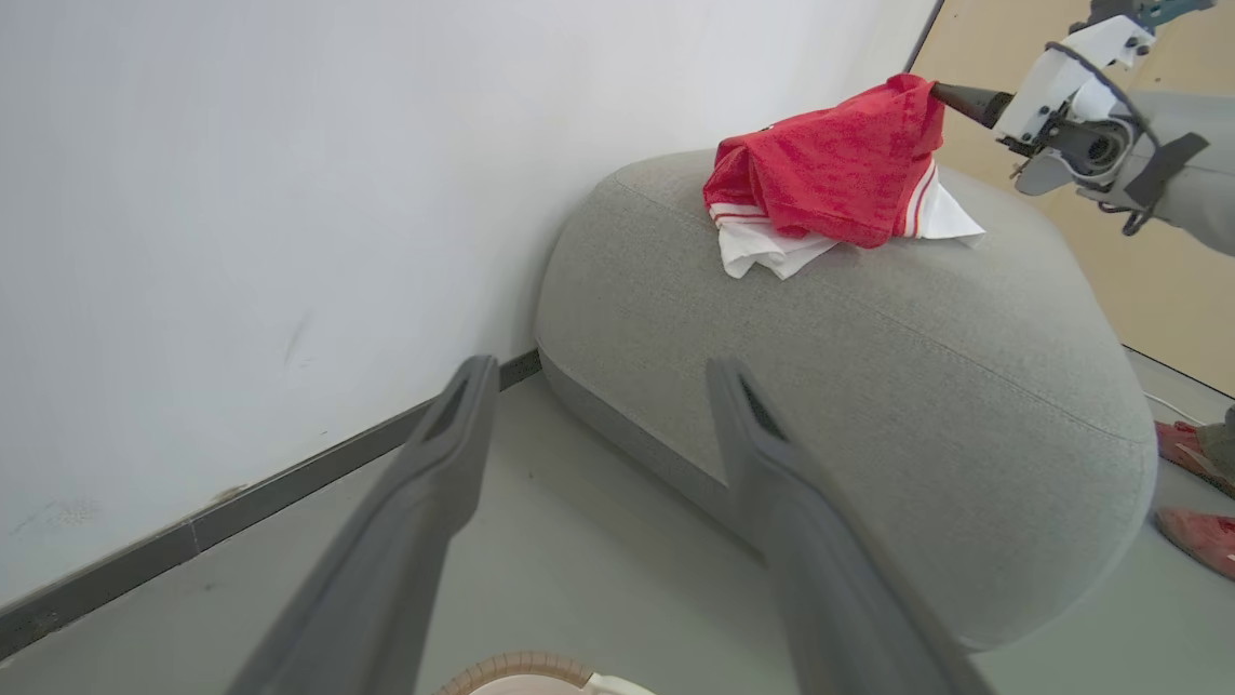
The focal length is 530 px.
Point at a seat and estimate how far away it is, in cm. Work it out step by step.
Position in the image: (873, 356)
Edge pixels: (572, 212), (1149, 503)
Size in pixels = √((1149 - 572)² + (503 - 212)²) = 646 px
True size ≈ 54.2 cm
Depth = focal length × true size / size in pixels = 530 × 54.2 / 646 = 44.5 cm
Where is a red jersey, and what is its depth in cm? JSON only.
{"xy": [829, 164], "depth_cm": 42.9}
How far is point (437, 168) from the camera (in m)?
0.45
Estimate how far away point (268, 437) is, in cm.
45.4
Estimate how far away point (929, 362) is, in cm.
40.8
